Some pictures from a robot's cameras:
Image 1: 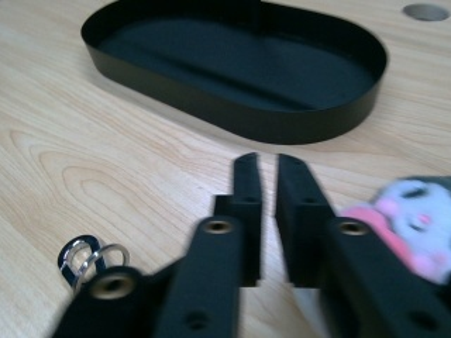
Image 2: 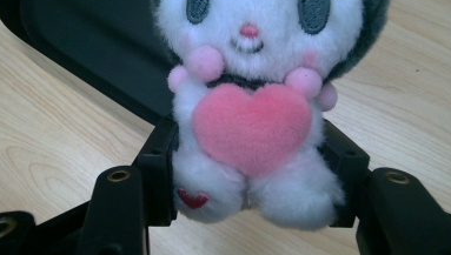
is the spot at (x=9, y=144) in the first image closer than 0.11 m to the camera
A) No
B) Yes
A)
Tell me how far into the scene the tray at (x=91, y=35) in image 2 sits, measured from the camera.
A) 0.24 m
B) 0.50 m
A)
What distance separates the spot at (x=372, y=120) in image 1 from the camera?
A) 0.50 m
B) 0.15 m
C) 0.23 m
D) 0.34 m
C)
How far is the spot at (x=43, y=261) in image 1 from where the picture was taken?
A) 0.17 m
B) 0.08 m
A)
